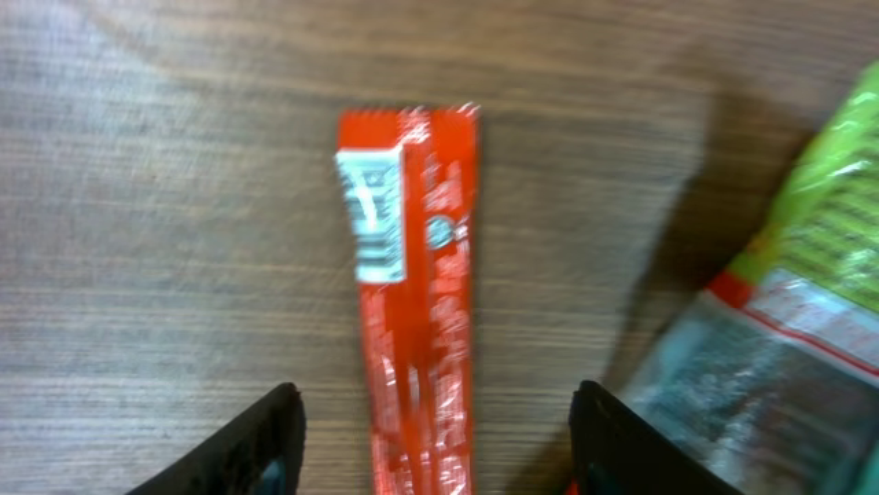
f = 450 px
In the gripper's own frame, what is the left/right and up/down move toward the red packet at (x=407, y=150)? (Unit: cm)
Left 0.7 cm and up 4.5 cm
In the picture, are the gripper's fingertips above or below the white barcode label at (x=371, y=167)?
Below
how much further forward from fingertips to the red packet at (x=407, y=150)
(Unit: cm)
About 3.9 cm
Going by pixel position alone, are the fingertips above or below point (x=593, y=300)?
Below
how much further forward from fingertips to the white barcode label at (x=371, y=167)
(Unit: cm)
About 3.7 cm
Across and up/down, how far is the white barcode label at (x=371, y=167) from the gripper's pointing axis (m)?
Left 0.016 m and up 0.042 m
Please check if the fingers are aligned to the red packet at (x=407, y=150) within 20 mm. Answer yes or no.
No
